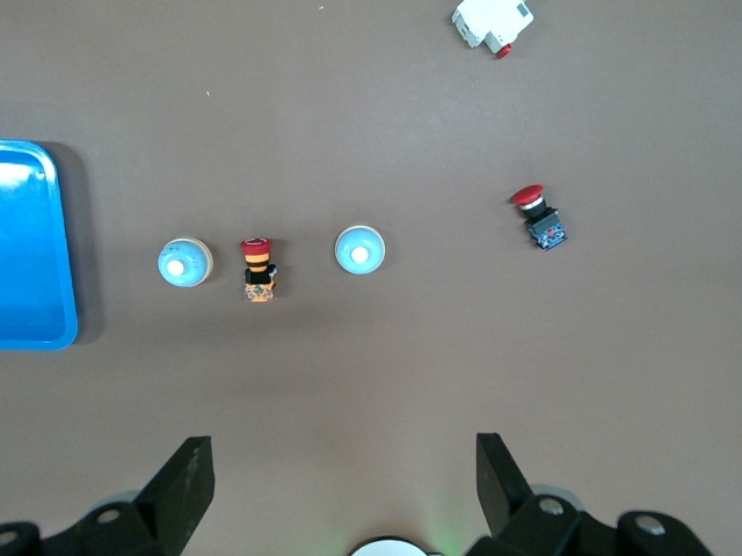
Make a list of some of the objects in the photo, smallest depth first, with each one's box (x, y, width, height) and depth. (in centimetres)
- white round object: [167, 259, 19, 18], 54.5 cm
- light blue round object: [158, 237, 55, 50], 54.7 cm
- light blue round object: [335, 226, 50, 49], 54.8 cm
- white round object: [350, 247, 20, 17], 54.9 cm
- blue black red figurine: [512, 184, 55, 66], 55.8 cm
- red orange black figurine: [241, 237, 36, 65], 56.6 cm
- blue plastic tray: [0, 140, 78, 210], 59.6 cm

